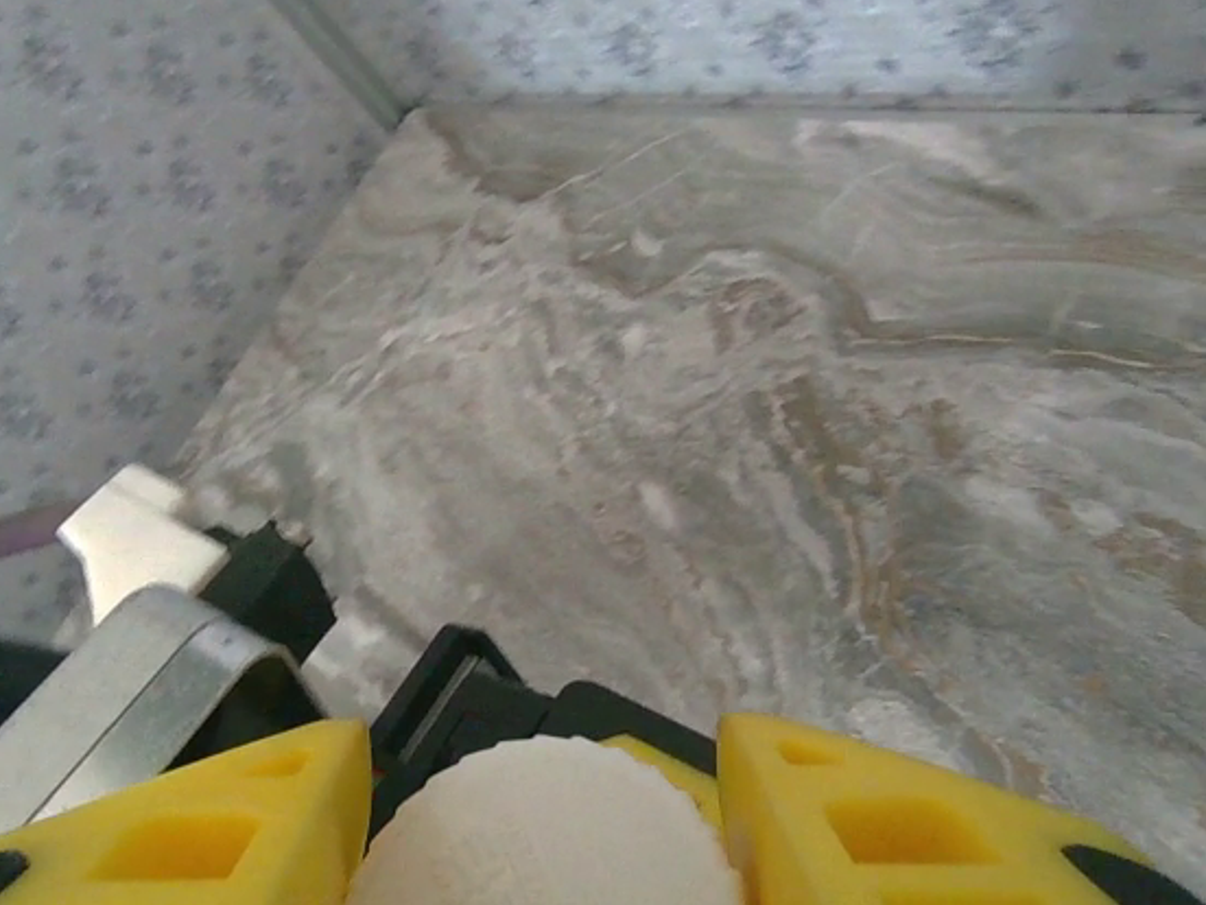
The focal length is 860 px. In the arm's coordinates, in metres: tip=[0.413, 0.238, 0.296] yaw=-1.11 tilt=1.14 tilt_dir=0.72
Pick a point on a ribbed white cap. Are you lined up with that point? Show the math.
Ribbed white cap: pixel (540, 860)
Going straight down, the gripper lands at: (541, 757)
Error right in the image ≈ 0.006 m
Error up in the image ≈ -0.012 m
Image right, in the arm's axes = (cos(yaw), sin(yaw)) = (cos(-1.11), sin(-1.11)) = (0.445, -0.896)
Image up, in the arm's axes = (-sin(yaw), cos(yaw)) = (0.896, 0.445)
Move = error right · image right + error up · image up = 0.006 · (0.445, -0.896) + (-0.012) · (0.896, 0.445) = (-0.008, -0.011) m
Goal = tip + move = (0.413, 0.238) + (-0.008, -0.011) = (0.405, 0.227) m
Distance to move = √((-0.008)² + (-0.011)²) = 0.014 m
Lined up (within 0.02 m)? 0.014 < 0.02, so yes
